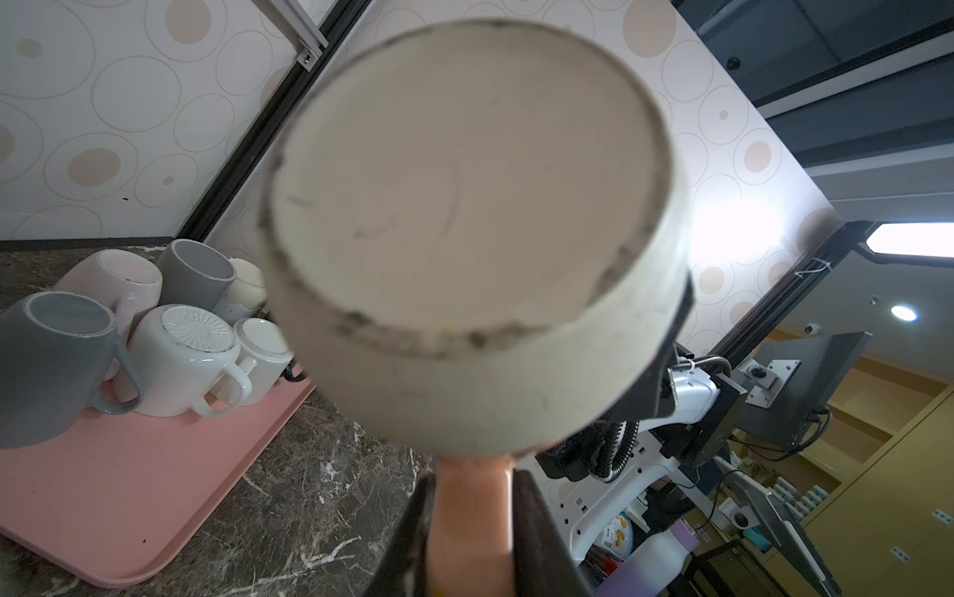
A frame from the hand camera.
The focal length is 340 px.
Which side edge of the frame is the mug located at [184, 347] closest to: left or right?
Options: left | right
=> left
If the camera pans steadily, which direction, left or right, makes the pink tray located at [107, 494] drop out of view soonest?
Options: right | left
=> right
